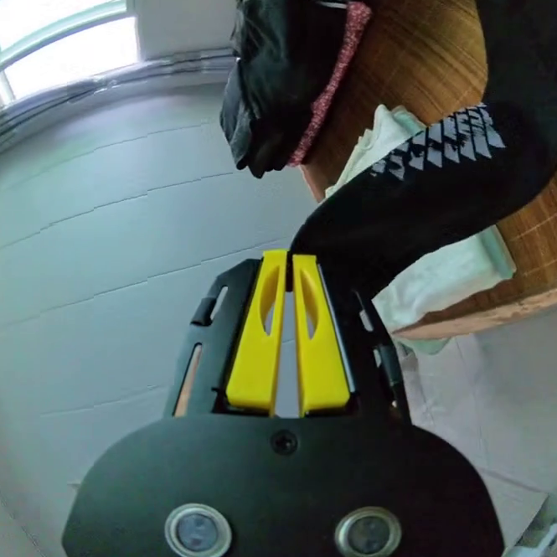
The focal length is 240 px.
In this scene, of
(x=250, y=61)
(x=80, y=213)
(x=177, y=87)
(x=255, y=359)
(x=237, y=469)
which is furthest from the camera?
(x=177, y=87)

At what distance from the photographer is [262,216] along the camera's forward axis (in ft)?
5.27

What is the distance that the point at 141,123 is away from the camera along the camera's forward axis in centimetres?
153.3

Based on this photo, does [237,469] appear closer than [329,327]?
Yes

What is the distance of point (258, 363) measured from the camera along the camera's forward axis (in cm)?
7.1

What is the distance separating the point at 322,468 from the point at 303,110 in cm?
77.6

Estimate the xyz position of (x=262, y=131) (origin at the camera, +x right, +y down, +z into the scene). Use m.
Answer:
(-0.051, -0.453, 0.641)

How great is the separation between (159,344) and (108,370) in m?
0.35

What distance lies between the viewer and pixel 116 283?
1.23m

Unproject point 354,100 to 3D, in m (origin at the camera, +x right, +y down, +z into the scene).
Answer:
(0.226, -0.523, 0.551)

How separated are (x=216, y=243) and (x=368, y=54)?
4.211 ft

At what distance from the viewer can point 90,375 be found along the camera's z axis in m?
1.03

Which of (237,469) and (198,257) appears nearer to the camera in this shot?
(237,469)

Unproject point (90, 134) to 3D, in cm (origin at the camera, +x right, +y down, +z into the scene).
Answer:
(-162.4, -117.8, 137.6)

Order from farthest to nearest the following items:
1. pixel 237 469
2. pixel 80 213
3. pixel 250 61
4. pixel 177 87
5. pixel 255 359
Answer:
pixel 177 87, pixel 80 213, pixel 250 61, pixel 255 359, pixel 237 469

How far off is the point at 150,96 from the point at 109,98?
41.3 centimetres

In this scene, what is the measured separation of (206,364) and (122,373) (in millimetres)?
1418

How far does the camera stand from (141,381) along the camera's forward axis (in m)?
1.11

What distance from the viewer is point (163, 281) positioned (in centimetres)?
131.7

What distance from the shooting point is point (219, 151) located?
5.464 ft

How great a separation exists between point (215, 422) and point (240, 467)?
0.043 ft

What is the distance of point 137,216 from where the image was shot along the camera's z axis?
4.486ft

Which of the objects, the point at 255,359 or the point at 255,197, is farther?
the point at 255,197
